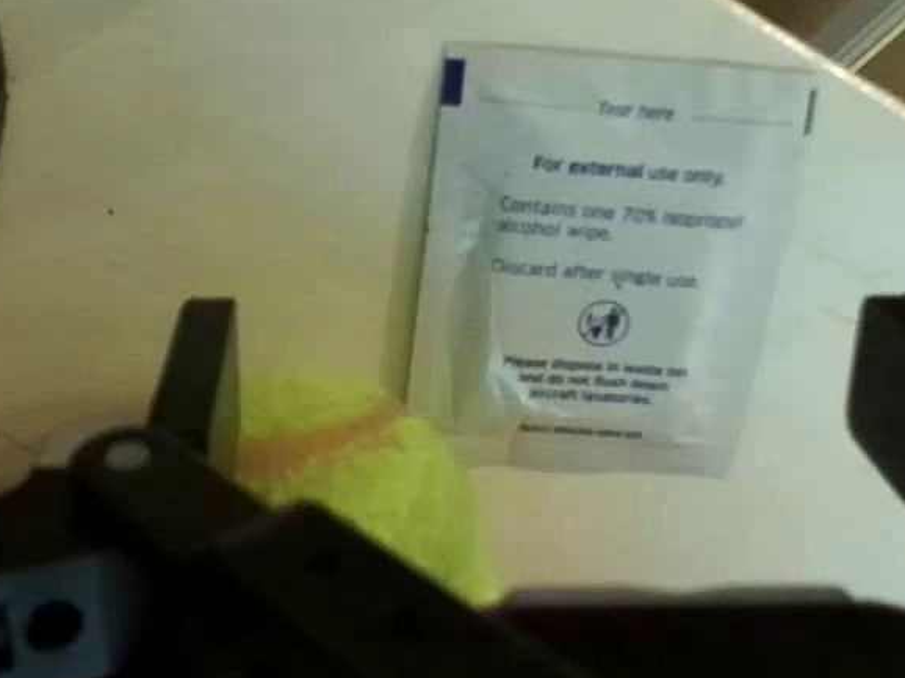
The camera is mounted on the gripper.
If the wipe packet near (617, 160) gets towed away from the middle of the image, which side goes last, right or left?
left

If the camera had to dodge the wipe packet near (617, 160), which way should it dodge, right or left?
left

